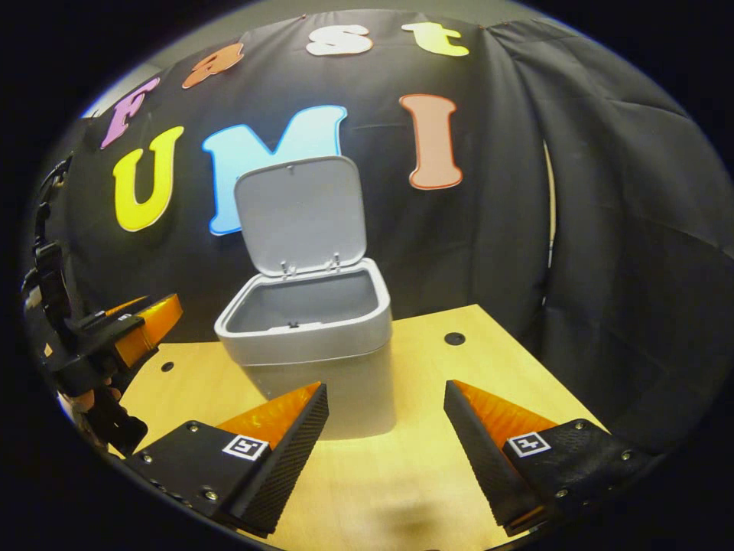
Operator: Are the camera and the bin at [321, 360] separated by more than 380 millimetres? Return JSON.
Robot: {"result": false}
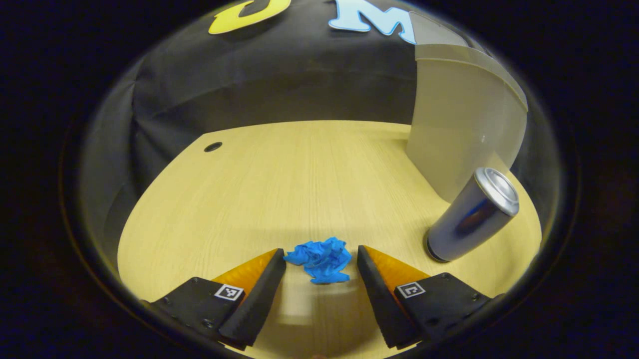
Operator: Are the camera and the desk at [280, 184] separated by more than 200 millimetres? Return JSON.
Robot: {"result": true}
